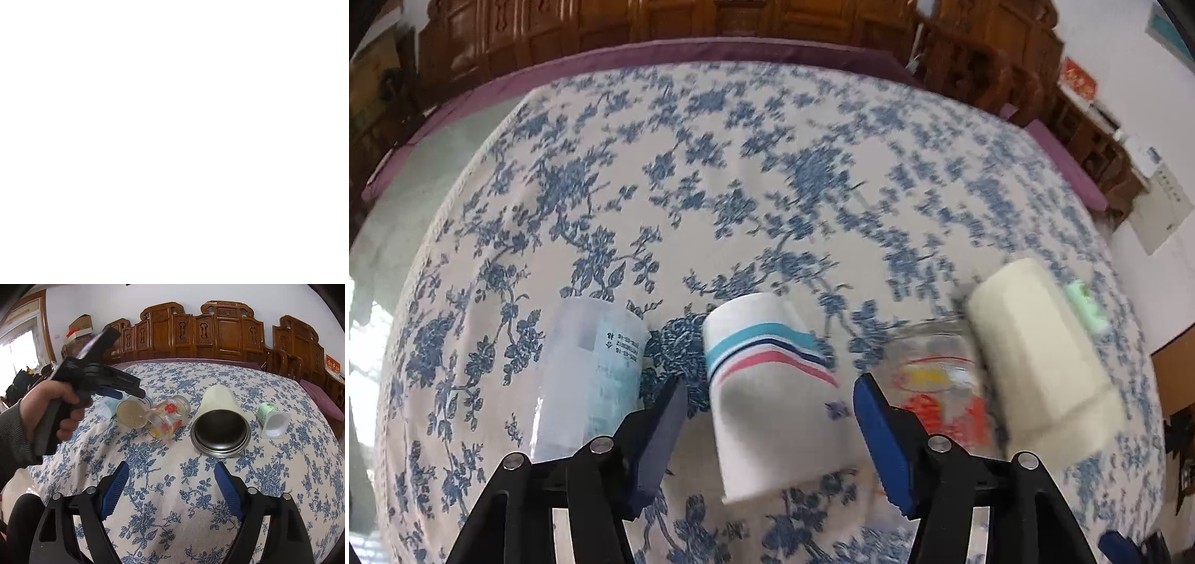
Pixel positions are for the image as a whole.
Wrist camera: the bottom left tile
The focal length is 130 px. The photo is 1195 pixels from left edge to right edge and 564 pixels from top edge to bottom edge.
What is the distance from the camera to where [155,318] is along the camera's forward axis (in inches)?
42.43

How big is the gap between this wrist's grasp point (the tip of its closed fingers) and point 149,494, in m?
0.08

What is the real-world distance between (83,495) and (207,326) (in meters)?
1.42

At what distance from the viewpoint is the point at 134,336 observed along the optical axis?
127.9 centimetres

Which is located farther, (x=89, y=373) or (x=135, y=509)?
(x=135, y=509)

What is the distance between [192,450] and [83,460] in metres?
0.23

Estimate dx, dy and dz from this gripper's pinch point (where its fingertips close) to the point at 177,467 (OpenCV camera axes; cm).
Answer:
(0.7, 2.4, 7.7)

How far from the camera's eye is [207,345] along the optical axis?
1060mm

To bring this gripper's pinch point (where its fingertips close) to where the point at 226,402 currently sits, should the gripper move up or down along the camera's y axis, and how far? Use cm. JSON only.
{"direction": "up", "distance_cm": 7.4}

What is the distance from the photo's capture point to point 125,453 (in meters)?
0.24

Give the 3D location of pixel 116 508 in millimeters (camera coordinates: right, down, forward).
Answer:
(-82, 118, 159)

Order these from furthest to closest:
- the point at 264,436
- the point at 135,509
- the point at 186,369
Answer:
the point at 186,369 > the point at 264,436 > the point at 135,509

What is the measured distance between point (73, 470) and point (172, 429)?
22.5 centimetres

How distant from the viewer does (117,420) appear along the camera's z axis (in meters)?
0.32

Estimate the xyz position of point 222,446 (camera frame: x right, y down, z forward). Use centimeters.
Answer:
(8.5, 3.0, 21.1)

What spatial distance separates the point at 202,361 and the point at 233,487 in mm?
1159

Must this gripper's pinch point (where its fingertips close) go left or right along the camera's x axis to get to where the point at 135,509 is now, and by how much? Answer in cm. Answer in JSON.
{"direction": "left", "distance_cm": 5.4}

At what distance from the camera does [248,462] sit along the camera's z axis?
191mm

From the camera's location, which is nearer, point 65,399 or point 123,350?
point 65,399

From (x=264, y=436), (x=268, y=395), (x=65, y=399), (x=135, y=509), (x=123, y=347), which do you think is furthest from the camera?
(x=123, y=347)

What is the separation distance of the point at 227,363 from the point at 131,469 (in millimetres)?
1077

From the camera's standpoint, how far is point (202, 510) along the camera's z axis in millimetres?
149

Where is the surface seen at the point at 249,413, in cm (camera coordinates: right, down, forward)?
(19.1, -3.9, 28.4)

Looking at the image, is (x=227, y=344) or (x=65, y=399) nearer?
(x=65, y=399)

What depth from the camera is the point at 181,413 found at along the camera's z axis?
9.74 inches

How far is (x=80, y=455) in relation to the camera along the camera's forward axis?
0.799ft

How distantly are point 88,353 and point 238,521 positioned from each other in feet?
1.00
